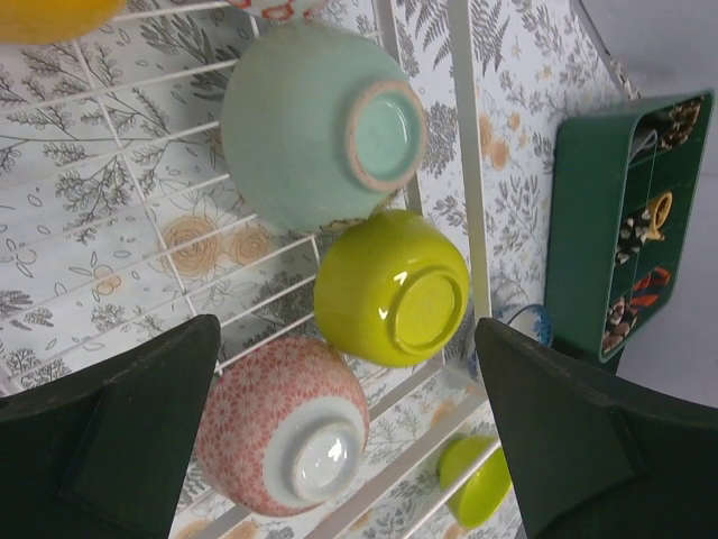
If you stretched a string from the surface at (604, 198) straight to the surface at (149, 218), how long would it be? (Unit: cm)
44.9 cm

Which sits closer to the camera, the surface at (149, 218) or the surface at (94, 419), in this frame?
the surface at (94, 419)

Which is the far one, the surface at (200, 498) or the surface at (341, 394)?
the surface at (200, 498)

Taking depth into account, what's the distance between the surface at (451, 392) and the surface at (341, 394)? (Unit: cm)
28.0 cm

